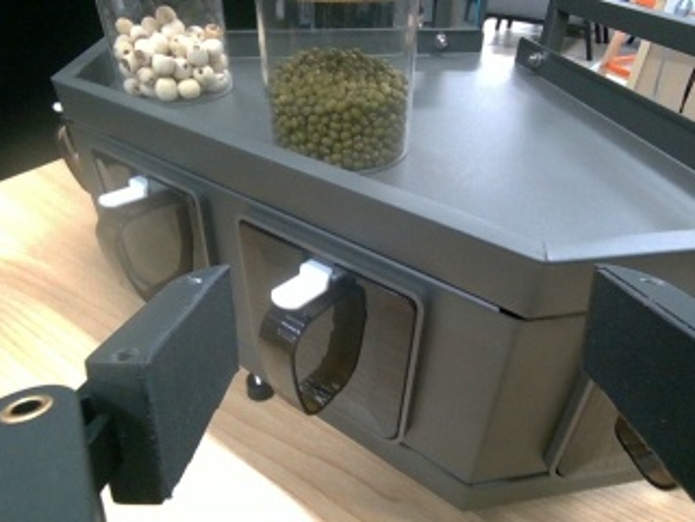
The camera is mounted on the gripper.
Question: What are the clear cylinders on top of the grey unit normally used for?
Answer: Holding dry food

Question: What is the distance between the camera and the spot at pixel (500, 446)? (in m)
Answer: roughly 0.160 metres

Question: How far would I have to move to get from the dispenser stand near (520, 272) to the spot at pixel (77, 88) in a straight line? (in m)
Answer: roughly 0.218 metres

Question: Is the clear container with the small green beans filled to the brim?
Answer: No, only partly filled

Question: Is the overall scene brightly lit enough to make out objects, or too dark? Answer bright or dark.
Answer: Bright

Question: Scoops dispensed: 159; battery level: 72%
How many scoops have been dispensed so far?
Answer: 159 scoops

